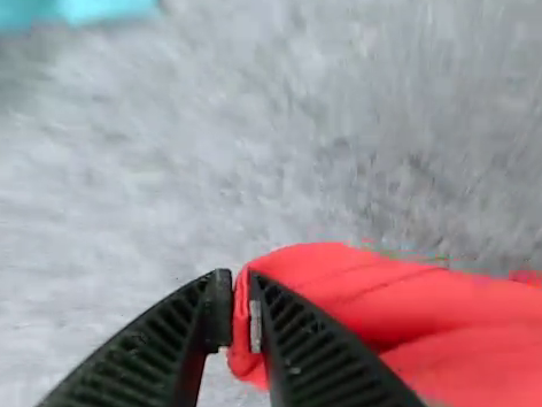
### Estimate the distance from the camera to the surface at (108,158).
7.5 in

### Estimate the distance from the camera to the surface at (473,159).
8.0 in

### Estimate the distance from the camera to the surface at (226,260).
8.0 in

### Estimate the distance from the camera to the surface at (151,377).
3.6 in

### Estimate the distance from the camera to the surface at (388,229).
8.1 in

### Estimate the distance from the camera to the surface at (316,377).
3.6 in

